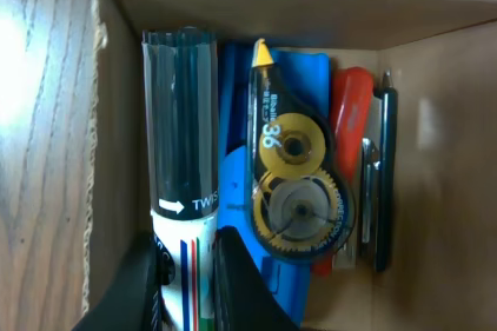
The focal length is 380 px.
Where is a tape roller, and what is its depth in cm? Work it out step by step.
Location: (299, 200)
Edge pixels: (281, 74), (309, 261)
Apparent span = √((309 − 281)² + (261 − 74)²) = 189 px
Real span ≈ 8.3 cm
Depth = focal length × real span / apparent span = 380 × 8.3 / 189 = 16.7 cm
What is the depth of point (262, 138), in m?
0.161
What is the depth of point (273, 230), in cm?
16.5
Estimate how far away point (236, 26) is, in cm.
14.9
